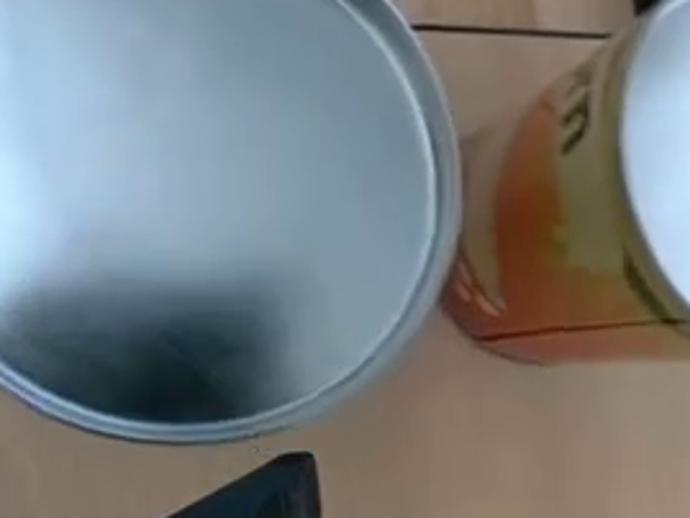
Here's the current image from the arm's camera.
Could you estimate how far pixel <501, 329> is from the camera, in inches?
7.7 in

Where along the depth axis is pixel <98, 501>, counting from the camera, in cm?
22.9 cm

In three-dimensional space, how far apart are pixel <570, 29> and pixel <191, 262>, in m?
0.218 m

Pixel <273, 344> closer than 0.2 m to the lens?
Yes

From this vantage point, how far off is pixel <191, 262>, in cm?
10.9 cm

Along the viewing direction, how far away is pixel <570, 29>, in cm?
28.8 cm

